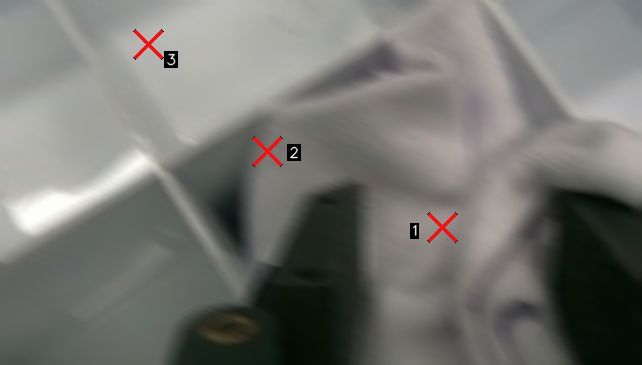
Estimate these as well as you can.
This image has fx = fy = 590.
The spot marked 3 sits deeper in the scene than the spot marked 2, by 8.3 centimeters.
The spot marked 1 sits 13.0 centimeters from the camera.
